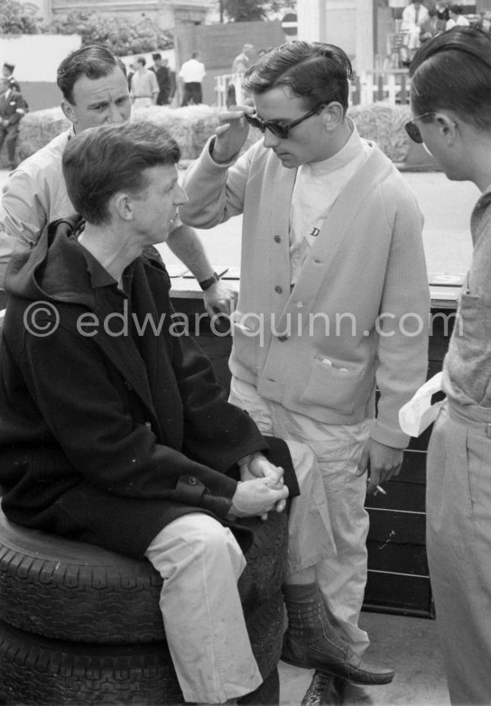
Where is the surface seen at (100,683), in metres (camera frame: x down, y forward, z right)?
(0.80, 2.30, -0.35)

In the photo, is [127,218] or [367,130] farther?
[367,130]

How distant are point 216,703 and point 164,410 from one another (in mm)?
768

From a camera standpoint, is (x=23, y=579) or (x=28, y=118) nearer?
(x=23, y=579)

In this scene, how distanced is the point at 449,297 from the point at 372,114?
50.3 feet

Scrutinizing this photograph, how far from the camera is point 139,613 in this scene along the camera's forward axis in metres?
2.27

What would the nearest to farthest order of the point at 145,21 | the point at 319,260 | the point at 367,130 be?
the point at 319,260 → the point at 367,130 → the point at 145,21

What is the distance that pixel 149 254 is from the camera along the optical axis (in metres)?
2.80

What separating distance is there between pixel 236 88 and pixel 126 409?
20.0 metres

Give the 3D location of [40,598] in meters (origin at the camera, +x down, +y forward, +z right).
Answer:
(0.60, 2.31, -0.50)

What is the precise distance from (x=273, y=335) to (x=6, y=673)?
1227 mm

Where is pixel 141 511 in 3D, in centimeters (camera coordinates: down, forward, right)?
(39, 232, -26)

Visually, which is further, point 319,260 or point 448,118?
point 319,260

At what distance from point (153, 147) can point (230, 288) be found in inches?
39.1

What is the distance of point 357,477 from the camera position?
2.97 metres

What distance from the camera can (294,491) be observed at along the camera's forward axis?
270 centimetres

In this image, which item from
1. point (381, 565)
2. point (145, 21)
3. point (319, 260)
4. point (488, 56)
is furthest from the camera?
point (145, 21)

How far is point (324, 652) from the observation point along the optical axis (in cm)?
288

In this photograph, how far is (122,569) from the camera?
229 cm

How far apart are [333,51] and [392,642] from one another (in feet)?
6.64

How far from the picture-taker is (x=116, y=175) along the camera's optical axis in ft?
7.67

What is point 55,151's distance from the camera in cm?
313

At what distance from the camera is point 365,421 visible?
300 cm
